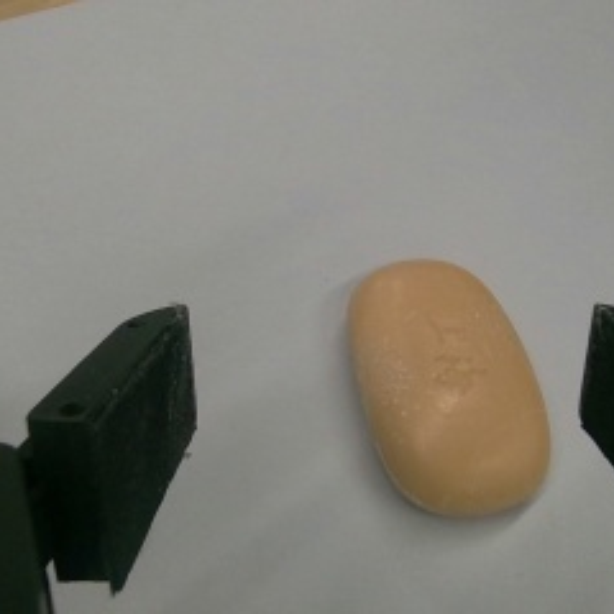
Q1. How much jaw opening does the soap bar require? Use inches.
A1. 2.2 inches

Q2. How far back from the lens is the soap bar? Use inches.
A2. 6.6 inches

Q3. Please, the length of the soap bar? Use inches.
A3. 3.4 inches

